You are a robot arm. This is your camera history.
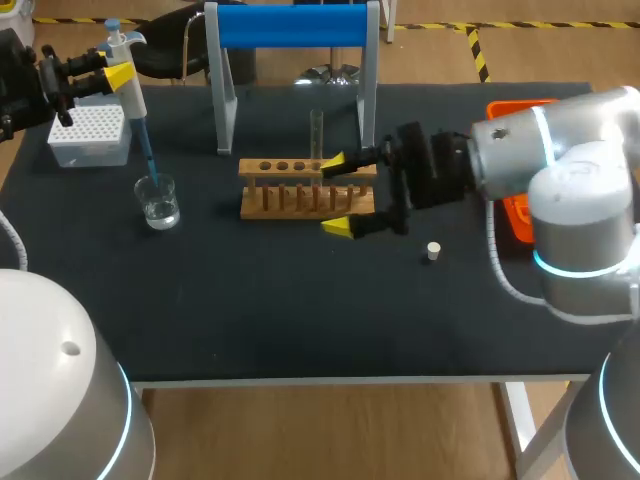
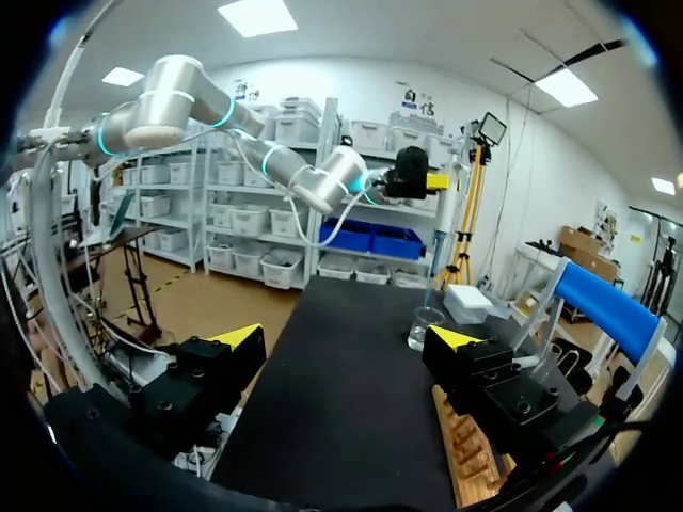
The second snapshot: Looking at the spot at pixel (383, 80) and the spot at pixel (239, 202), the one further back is the spot at pixel (239, 202).
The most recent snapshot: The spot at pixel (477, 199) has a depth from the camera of 1.81 m.
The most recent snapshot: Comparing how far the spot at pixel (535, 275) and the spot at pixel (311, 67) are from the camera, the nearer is the spot at pixel (311, 67).
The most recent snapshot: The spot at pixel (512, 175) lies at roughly 2.04 m from the camera.
